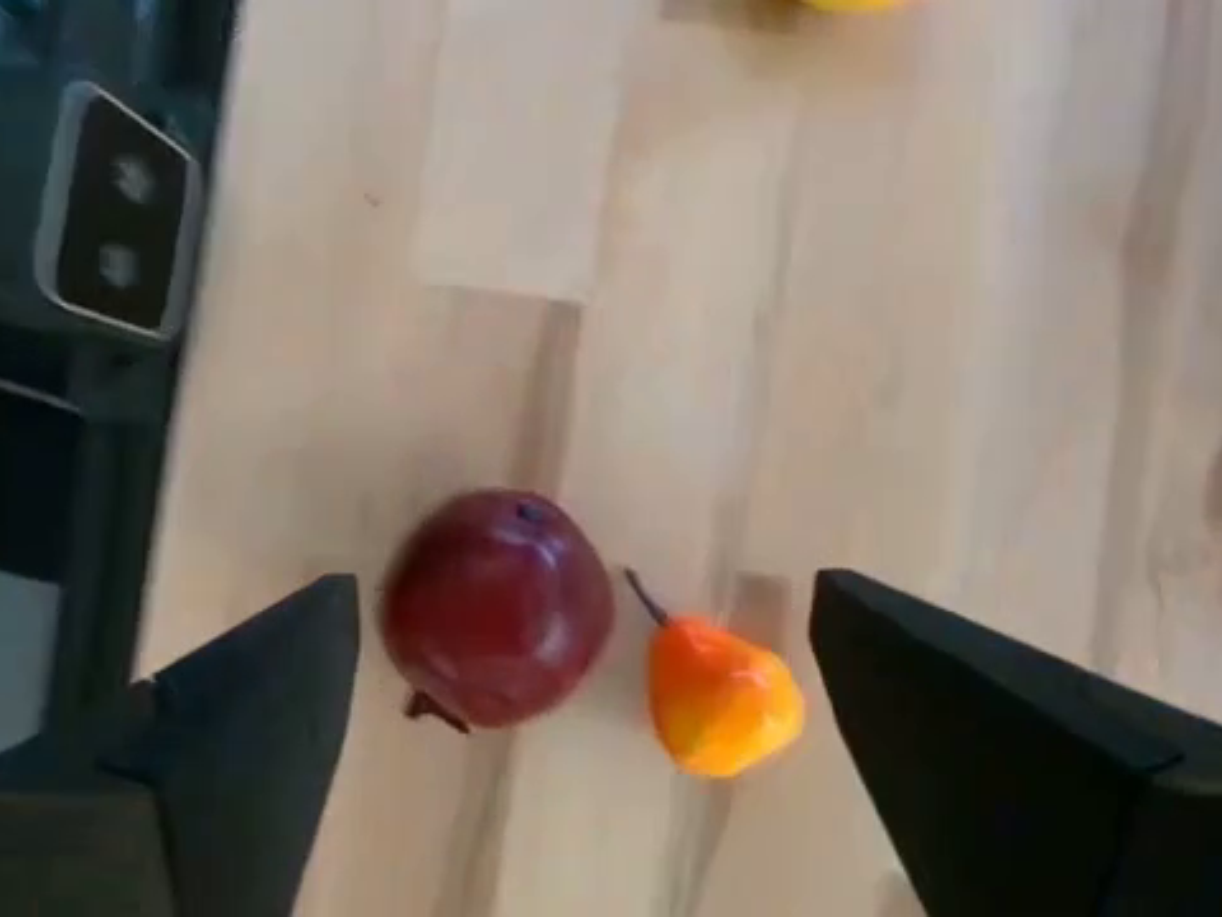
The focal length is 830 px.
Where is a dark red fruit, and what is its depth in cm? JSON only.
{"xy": [500, 612], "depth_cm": 14.9}
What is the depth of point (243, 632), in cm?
8.4
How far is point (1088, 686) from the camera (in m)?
0.071
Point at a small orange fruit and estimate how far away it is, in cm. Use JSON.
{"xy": [726, 699], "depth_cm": 16.5}
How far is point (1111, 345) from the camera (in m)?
0.188
